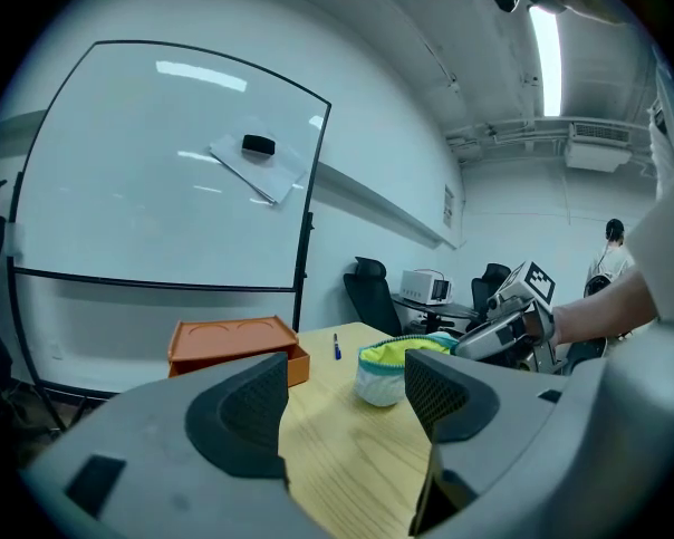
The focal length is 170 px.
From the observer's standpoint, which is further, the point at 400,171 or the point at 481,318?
the point at 481,318

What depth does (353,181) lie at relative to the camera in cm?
98.1

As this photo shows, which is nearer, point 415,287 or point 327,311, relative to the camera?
point 327,311

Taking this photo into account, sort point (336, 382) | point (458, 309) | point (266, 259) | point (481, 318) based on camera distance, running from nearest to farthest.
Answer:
point (336, 382) < point (266, 259) < point (458, 309) < point (481, 318)

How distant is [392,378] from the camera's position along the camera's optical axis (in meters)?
0.175

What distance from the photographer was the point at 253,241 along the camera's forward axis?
546mm

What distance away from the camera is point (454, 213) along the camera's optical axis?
2193 millimetres

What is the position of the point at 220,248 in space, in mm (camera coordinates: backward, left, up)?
(-482, 373, 68)

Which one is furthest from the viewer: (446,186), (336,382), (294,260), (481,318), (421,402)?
(446,186)

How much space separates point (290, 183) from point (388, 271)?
1194 mm

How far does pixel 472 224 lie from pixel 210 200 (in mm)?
3258

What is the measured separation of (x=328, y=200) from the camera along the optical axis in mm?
1049

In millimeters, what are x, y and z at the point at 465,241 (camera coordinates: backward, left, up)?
(-2363, -2132, 471)

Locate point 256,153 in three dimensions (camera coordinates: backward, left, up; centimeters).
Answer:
(-48.8, 28.1, 40.0)

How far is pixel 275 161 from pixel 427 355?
69.0 centimetres

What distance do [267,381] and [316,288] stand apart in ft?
3.350

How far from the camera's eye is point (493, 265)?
136.3 centimetres

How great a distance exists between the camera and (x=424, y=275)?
1209mm

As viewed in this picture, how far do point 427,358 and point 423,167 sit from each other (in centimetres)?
197.8

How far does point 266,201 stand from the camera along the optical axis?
0.547 meters

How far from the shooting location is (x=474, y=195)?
2.242 m

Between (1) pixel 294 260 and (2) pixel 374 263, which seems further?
(2) pixel 374 263

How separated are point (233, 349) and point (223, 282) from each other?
12.67 inches
